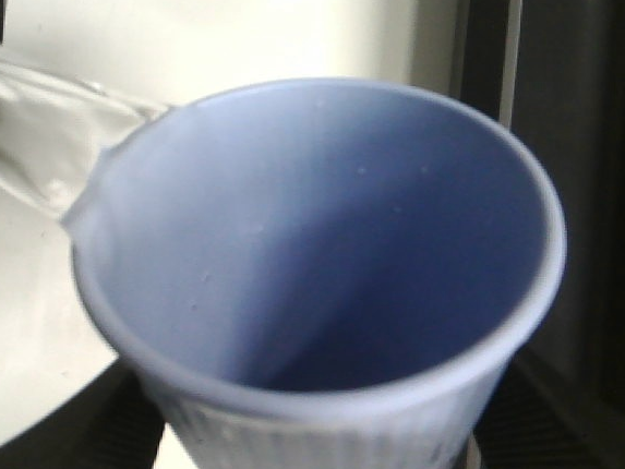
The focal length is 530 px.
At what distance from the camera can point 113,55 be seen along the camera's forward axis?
0.386 metres

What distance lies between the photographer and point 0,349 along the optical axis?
0.387 m

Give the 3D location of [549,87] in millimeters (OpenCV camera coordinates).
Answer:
(138, -86, 310)

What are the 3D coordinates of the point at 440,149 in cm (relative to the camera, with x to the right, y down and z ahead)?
(2.7, -1.8, 11.2)

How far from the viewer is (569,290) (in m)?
0.324

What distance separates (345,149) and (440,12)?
0.285 meters

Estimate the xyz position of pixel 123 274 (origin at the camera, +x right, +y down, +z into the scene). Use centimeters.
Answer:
(-3.4, 0.7, 9.8)

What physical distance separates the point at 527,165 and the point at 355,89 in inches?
1.63

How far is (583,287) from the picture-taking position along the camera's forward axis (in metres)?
0.323

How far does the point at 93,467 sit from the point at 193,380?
26mm

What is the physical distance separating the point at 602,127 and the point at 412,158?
10.23 inches

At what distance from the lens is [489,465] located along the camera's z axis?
0.107m

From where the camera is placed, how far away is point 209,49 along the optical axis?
1.249ft

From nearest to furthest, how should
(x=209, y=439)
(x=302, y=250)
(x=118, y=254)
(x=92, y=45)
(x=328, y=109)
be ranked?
(x=209, y=439)
(x=118, y=254)
(x=328, y=109)
(x=302, y=250)
(x=92, y=45)

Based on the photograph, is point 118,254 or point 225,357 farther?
point 225,357

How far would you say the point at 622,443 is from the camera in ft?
0.234

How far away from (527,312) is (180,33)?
0.369 meters

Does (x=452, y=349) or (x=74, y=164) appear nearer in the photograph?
(x=452, y=349)

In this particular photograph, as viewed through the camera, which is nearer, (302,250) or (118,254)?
(118,254)

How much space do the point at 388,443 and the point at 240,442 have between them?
0.020 m

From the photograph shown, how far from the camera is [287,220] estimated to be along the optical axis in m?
0.136

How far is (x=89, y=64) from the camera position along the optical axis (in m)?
0.388

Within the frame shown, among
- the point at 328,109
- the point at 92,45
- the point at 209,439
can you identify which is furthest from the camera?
the point at 92,45
